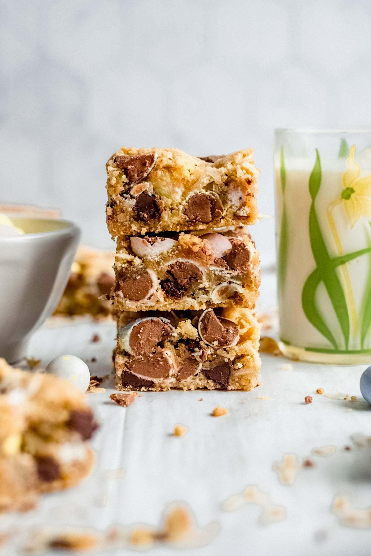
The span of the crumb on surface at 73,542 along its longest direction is 0.5 in.
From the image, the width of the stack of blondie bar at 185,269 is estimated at 2.0 in.
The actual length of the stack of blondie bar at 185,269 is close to 3.4 in.
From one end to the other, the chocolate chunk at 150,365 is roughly 0.7 in.
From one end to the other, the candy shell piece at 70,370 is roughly 0.6 in.
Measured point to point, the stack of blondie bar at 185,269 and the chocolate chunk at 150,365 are 1.5 in apart.
